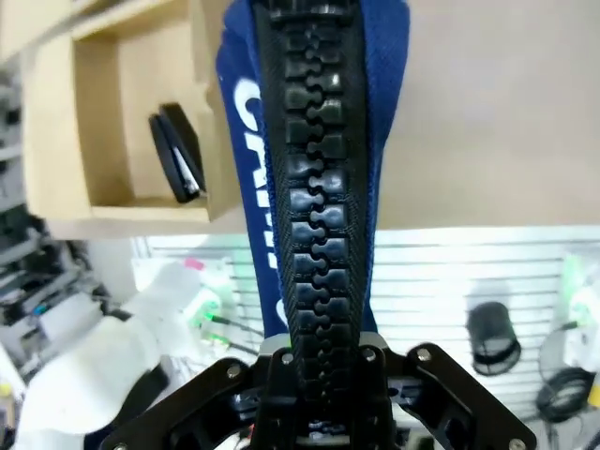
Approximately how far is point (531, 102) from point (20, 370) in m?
2.212

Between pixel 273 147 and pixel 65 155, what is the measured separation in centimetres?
40.6

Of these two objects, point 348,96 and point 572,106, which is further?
point 572,106

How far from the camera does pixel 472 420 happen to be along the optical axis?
0.084 metres

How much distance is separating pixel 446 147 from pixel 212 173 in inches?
9.07

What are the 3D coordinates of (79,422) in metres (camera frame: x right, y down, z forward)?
(-0.260, 0.224, 0.297)

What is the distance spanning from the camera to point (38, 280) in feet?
5.386

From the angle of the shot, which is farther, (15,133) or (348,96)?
(15,133)

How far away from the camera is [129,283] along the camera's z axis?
1.782 metres

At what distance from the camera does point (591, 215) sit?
280mm

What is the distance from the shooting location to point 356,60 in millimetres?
71

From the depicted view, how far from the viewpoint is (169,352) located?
0.540 m

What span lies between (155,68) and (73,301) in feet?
6.261

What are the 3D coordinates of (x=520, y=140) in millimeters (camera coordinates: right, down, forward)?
(221, -92, 285)

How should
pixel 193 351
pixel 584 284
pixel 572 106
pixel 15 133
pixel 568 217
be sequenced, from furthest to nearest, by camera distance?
pixel 15 133
pixel 193 351
pixel 584 284
pixel 568 217
pixel 572 106

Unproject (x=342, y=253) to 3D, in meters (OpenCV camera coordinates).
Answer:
(0.010, 0.005, 0.082)

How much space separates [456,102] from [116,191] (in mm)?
416

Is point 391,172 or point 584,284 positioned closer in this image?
point 391,172

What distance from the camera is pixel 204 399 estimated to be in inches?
3.98

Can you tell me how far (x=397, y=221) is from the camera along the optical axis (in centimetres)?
35.5

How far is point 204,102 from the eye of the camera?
290 mm

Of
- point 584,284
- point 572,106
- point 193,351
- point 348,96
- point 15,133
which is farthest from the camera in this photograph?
point 15,133

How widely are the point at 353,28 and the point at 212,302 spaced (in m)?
0.602
